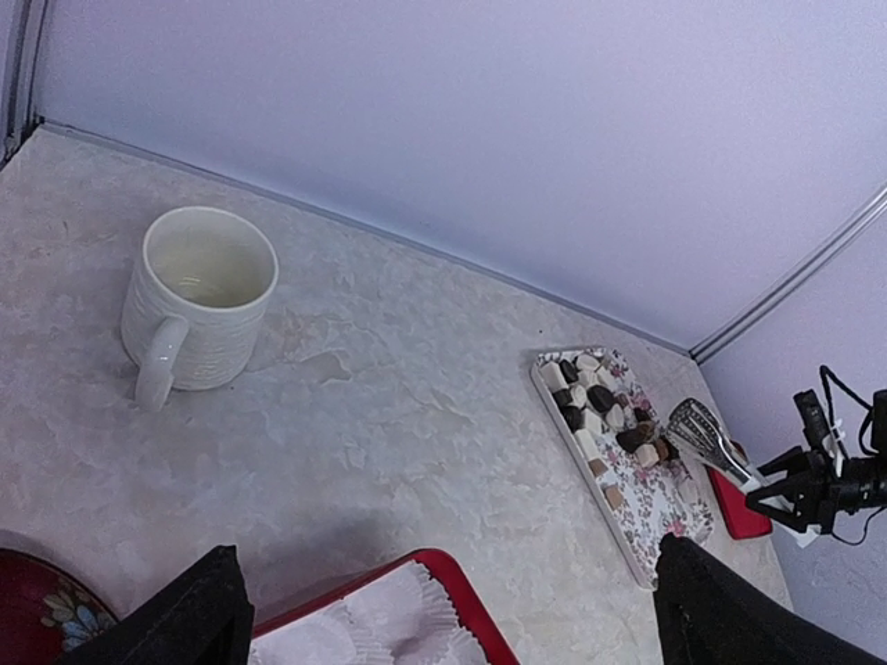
Q1. How far away from the fingertips is the white mug?
A) 12.0 inches
B) 25.4 inches
A1. A)

